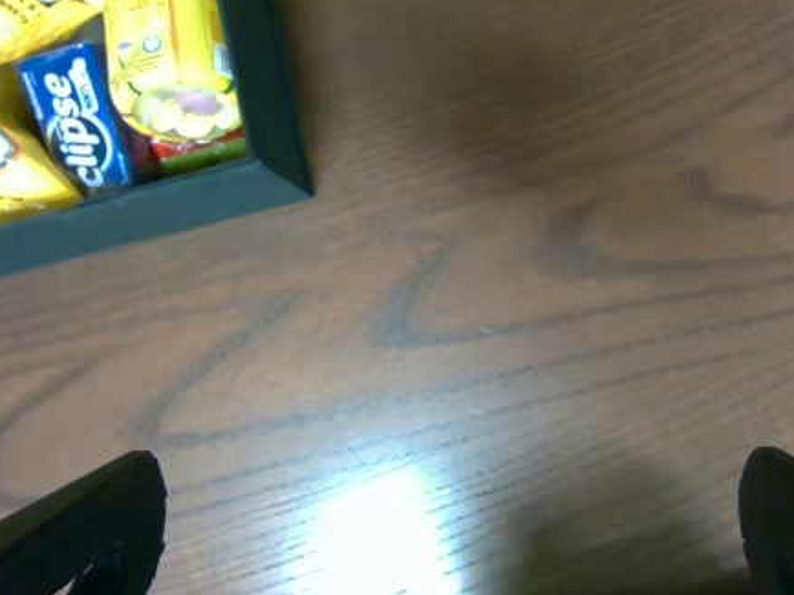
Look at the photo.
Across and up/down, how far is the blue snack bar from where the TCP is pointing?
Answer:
15.8 cm to the left / 1.6 cm up
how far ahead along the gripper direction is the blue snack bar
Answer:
~19.2 cm
